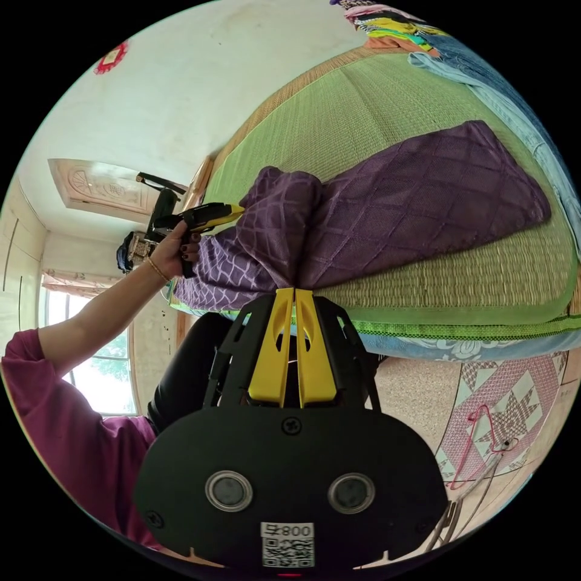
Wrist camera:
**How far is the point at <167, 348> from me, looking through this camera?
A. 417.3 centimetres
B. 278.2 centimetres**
A

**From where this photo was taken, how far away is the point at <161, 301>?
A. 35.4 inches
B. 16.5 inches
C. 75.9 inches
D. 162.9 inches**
D

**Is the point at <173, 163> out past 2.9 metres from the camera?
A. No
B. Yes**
A

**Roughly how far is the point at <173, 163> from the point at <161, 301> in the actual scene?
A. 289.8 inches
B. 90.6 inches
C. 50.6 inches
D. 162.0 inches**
D

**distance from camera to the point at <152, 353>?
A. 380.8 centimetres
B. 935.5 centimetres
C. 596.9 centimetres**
A

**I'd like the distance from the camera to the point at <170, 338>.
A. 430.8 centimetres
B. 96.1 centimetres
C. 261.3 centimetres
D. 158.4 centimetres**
A

